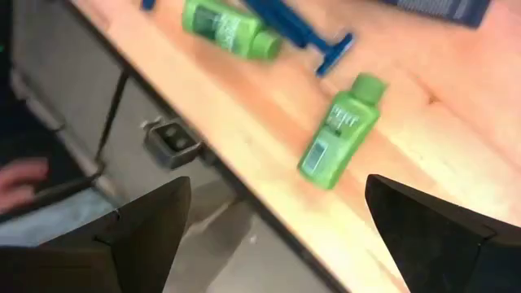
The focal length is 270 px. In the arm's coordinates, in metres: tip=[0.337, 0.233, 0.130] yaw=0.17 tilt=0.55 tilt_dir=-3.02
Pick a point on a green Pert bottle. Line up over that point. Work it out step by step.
Green Pert bottle: at (353, 114)
Spot straight below the gripper: (352, 127)
Error right in the picture ≈ -0.001 m
Error up in the picture ≈ 0.010 m
Picture right, in the arm's axes = (cos(yaw), sin(yaw)) = (cos(0.17), sin(0.17)) = (0.986, 0.169)
Picture up, in the arm's axes = (-sin(yaw), cos(yaw)) = (-0.169, 0.986)
Move = error right × picture right + error up × picture up = -0.001 × (0.986, 0.169) + 0.010 × (-0.169, 0.986) = (-0.003, 0.010) m
New position = tip + move = (0.337, 0.233) + (-0.003, 0.010) = (0.334, 0.243) m
Distance to move = √((-0.003)² + 0.010²) = 0.010 m
Already lined up (within 0.02 m)? 0.010 < 0.02, so yes
